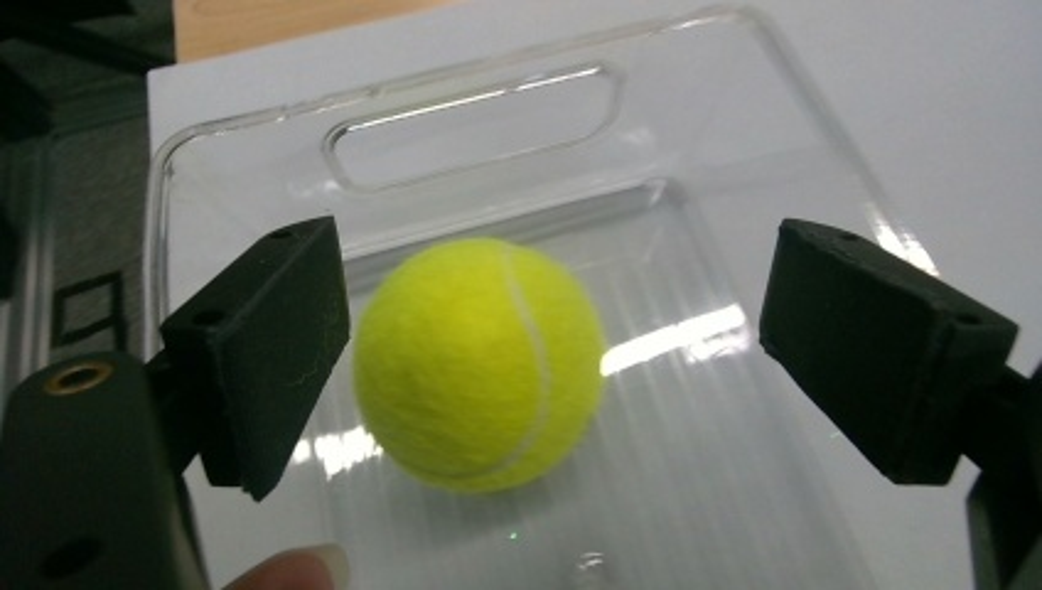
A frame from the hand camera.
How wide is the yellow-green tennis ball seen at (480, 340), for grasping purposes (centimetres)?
5.9 centimetres
